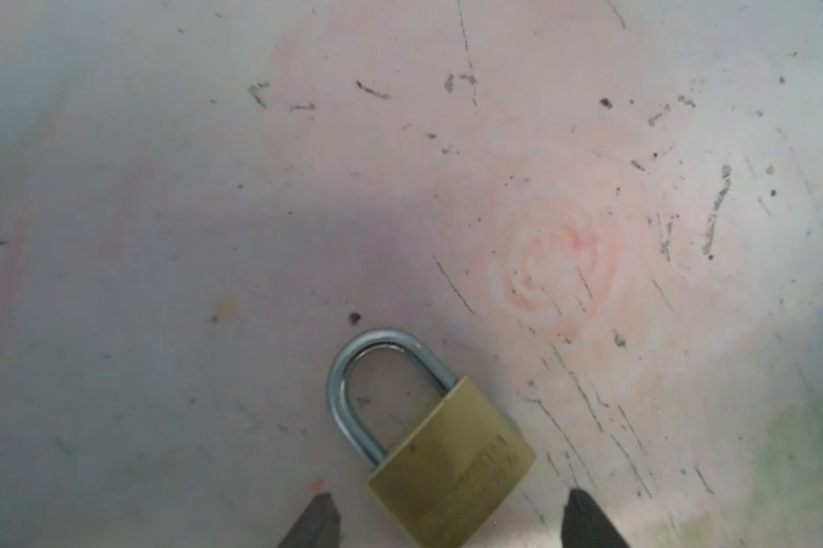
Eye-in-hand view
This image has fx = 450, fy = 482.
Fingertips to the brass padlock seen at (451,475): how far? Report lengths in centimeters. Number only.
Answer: 1.6
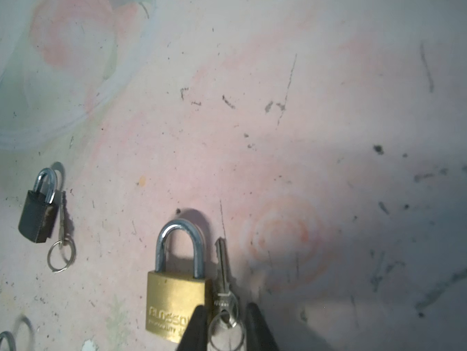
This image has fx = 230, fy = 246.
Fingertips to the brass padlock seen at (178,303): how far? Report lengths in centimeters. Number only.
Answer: 2.5
